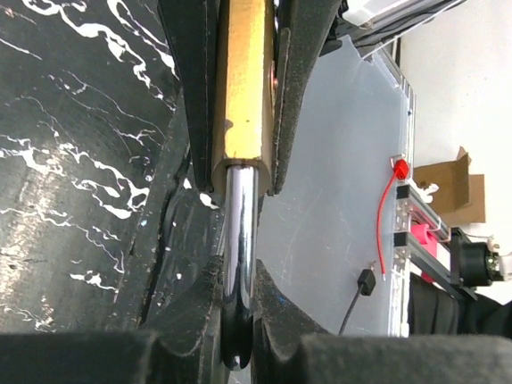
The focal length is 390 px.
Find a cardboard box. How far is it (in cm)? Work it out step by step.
Location: (458, 204)
Edges: (439, 163), (476, 221)
Span in pixels = √((476 − 439)² + (221 − 163)²) = 69 px
Physical span ≈ 37.1 cm
Distance from the camera = focal length × physical span ÷ span in pixels = 390 × 37.1 ÷ 69 = 209.7 cm
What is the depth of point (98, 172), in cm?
34.0
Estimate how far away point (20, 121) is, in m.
0.299
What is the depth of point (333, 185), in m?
0.628
